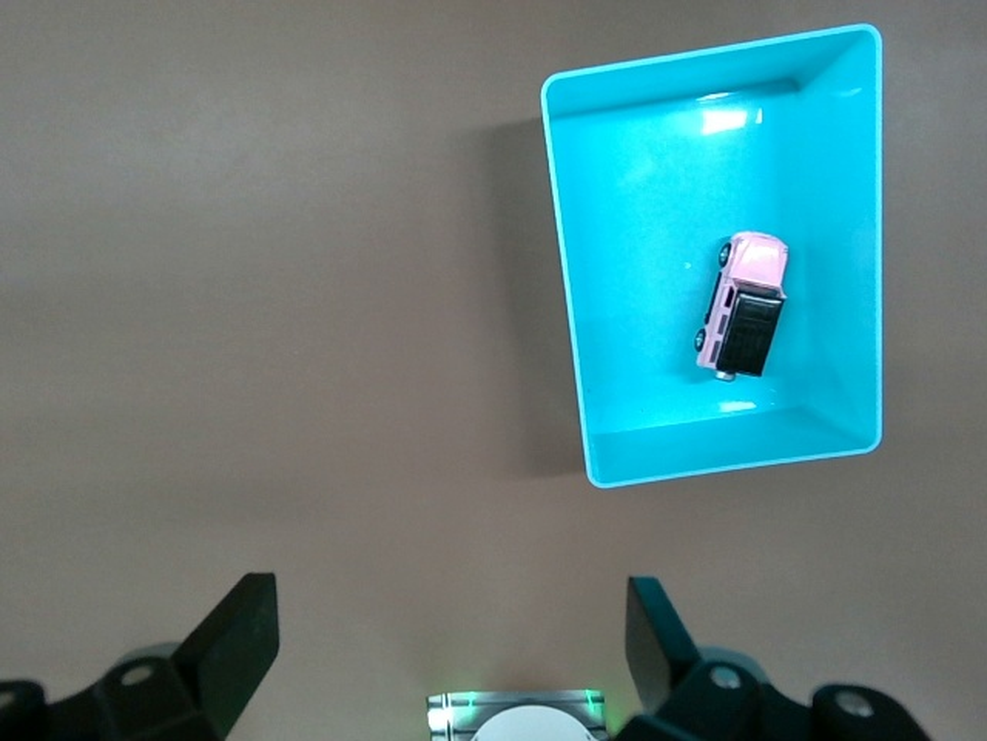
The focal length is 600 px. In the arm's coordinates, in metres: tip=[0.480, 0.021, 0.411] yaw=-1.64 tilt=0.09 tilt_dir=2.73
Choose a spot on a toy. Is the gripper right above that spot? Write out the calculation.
Toy: at (734, 338)
Where the gripper would land: (494, 348)
Offset right in the image ≈ 0.208 m
Offset up in the image ≈ 0.014 m
Image right, in the arm's axes = (cos(yaw), sin(yaw)) = (cos(-1.64), sin(-1.64)) = (-0.069, -0.998)
Image up, in the arm's axes = (-sin(yaw), cos(yaw)) = (0.998, -0.069)
Move = offset right × image right + offset up × image up = 0.208 × (-0.069, -0.998) + 0.014 × (0.998, -0.069) = (0.000, -0.209) m
Target = tip + move = (0.480, 0.021) + (0.000, -0.209) = (0.480, -0.188) m
Length of the move = √(0.000² + (-0.209)²) = 0.209 m
Lined up (within 0.02 m)? 0.209 ≥ 0.02, so no
